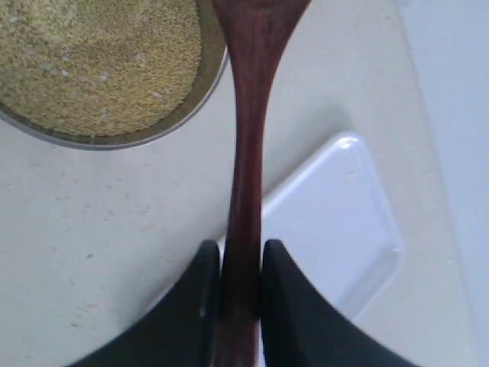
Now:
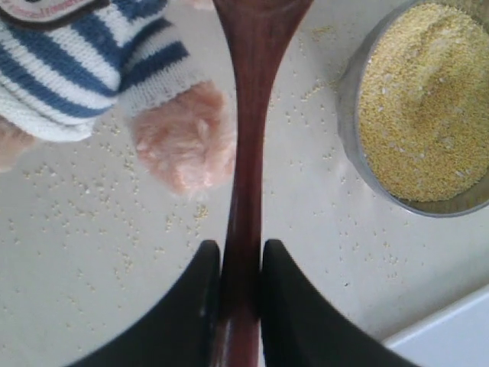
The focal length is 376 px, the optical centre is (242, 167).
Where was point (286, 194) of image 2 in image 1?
out of view
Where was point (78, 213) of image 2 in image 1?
out of view
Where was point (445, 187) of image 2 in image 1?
[141, 114]
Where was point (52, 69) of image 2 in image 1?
out of view
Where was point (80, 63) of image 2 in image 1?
out of view
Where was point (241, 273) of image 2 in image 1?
moved
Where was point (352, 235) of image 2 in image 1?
[76, 197]
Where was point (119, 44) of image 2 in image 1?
out of view
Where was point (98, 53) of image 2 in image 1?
out of view
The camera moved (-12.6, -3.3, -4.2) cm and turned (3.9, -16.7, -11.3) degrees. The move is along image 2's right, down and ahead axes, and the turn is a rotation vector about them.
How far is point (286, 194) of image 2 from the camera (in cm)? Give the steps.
Match in image 1: out of view, so can't triangulate
Estimated depth ≈ 28.7 cm
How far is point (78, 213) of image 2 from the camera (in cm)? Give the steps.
Match in image 1: out of view, so can't triangulate
Estimated depth ≈ 25.7 cm
